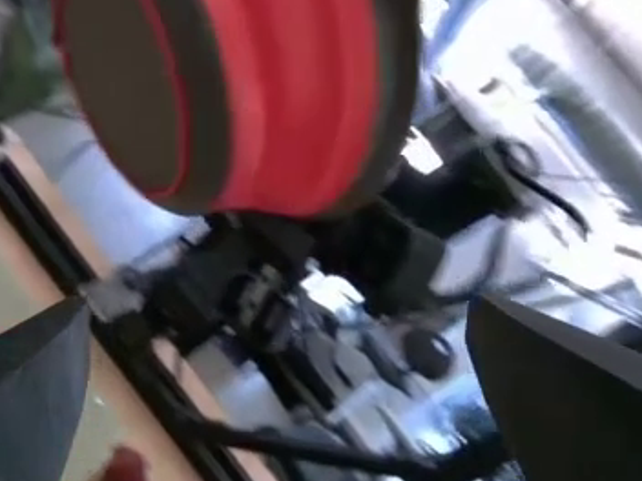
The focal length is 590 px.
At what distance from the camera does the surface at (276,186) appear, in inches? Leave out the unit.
9.9
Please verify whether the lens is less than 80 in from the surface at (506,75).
No.
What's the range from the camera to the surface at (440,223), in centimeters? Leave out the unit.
40.7
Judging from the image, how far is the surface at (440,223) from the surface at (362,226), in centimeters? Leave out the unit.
6.2
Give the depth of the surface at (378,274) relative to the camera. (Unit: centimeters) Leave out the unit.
36.4
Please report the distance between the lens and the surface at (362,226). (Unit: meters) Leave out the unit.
0.375
